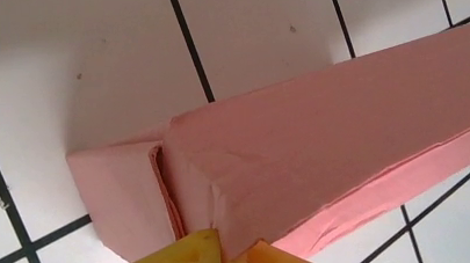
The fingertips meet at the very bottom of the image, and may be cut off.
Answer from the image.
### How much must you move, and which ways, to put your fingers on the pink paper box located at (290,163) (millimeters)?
right 15, up 16 and forward 11

